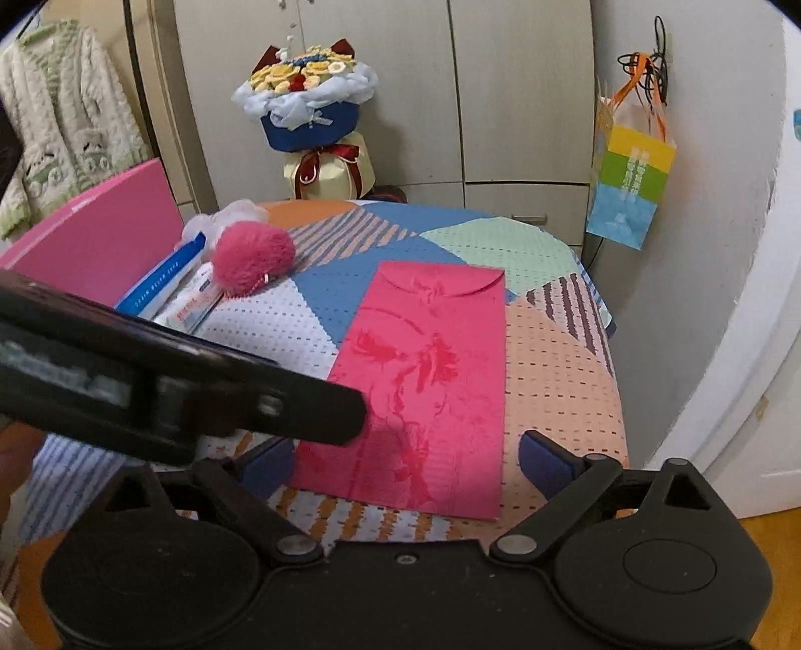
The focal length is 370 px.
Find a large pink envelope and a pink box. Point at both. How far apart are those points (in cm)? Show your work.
Large pink envelope: at (424, 346), depth ≈ 20.0 cm
Pink box: at (98, 244), depth ≈ 22.0 cm
Offset across the image ≈ 27.6 cm
Depth offset = 22.0 − 20.0 = 2.0 cm
Total distance = √(offset across the image² + depth offset²) = √(27.6² + 2.0²) = 27.7 cm
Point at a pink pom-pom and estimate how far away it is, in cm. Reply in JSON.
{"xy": [251, 251], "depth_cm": 23.8}
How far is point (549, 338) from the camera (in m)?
0.20
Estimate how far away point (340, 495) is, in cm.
14.2
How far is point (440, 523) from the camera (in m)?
0.13
